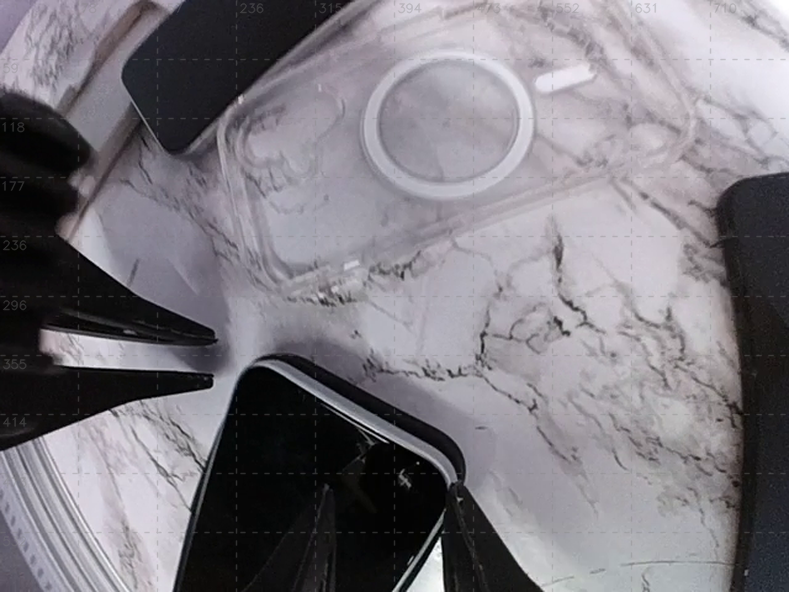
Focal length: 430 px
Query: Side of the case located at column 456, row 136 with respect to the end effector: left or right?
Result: Right.
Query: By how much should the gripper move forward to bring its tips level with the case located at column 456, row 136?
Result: Roughly 7.3 cm.
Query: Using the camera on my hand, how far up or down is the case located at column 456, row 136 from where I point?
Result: Up: 7.7 cm.
